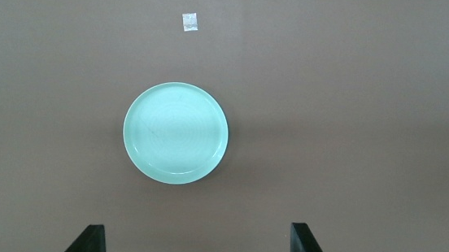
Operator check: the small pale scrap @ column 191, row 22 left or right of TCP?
left
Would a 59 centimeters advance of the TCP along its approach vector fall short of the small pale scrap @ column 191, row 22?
nope
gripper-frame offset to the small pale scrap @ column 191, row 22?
left: 3.6 centimeters, up: 18.2 centimeters, forward: 39.7 centimeters
